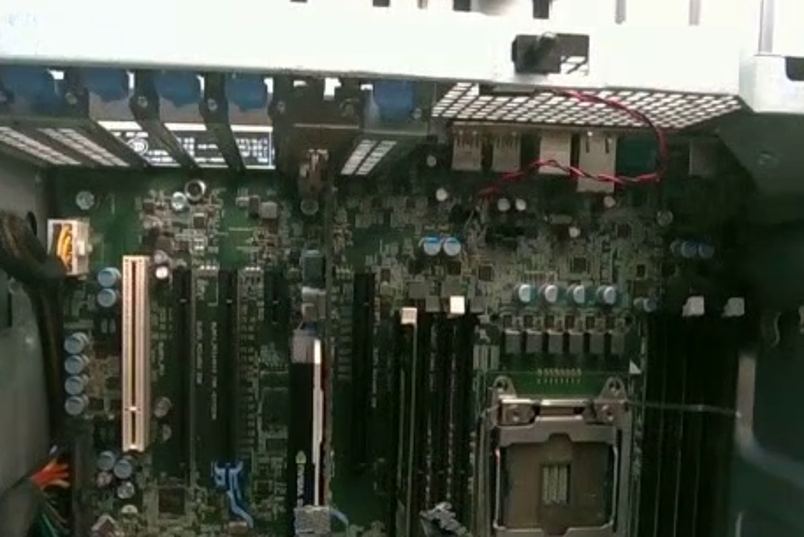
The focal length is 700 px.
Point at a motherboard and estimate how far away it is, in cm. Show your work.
Pixel: (437, 356)
Edge pixels: (82, 451), (642, 424)
Size in the image = sqrt((642 - 82)^2 + (451 - 424)^2) = 561 px
True size: about 26.4 cm
Depth = focal length * true size / size in the image = 700 * 26.4 / 561 = 32.9 cm
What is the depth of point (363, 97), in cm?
20.5
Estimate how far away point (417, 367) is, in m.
0.32
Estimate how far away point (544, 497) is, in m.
0.33
